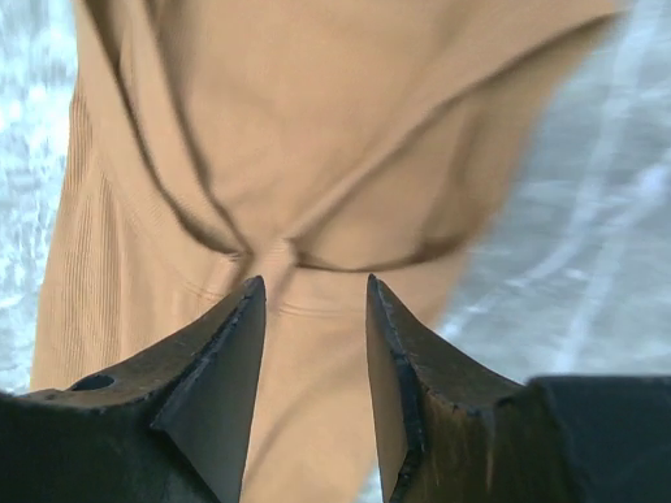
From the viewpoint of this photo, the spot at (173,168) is 247 mm away.
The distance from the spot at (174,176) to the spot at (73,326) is 98 mm.
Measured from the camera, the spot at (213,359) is 90 mm away.
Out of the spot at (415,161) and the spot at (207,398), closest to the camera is the spot at (207,398).
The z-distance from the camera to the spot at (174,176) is 248 mm.
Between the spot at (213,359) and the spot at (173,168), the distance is 178 mm.
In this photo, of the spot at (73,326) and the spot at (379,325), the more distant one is the spot at (73,326).
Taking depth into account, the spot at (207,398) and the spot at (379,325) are 40 mm apart.
